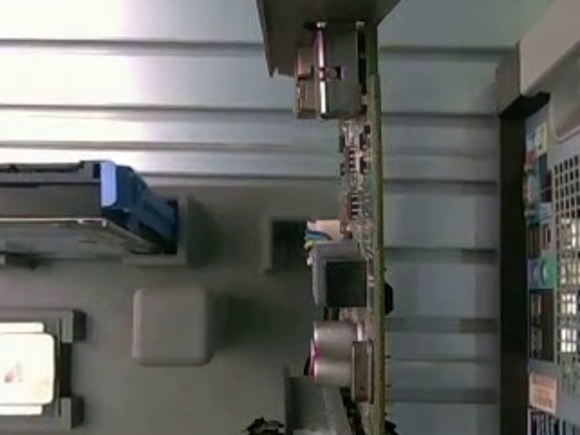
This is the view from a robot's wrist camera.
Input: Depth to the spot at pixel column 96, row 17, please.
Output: 16.8 in
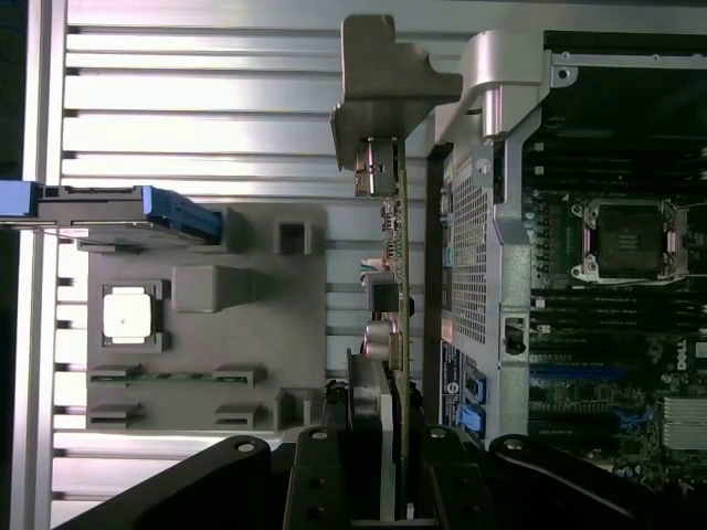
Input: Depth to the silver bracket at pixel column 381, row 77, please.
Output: 4.1 in
